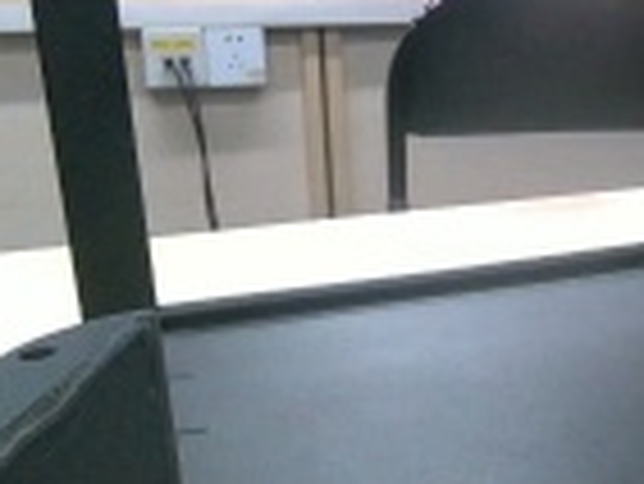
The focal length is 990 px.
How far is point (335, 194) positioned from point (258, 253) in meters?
1.201

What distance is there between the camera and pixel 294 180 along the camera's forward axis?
5.419 feet

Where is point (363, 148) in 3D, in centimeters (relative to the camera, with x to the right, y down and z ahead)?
(7.3, -15.2, 166.0)

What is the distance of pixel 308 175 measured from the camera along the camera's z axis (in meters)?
1.654

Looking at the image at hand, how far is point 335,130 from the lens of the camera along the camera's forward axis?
5.381 feet

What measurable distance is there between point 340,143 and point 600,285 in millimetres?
1286

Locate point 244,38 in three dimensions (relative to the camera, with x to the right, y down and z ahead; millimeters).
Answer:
(-106, -303, 1565)

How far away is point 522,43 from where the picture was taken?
1.021 metres

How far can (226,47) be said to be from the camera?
5.122 feet

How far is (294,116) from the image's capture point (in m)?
1.626

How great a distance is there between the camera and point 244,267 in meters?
0.449

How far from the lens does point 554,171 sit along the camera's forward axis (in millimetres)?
1753

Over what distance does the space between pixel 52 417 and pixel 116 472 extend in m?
0.011

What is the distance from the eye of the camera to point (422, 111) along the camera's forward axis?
3.501ft

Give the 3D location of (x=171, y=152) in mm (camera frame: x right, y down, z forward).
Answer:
(-215, -133, 1595)
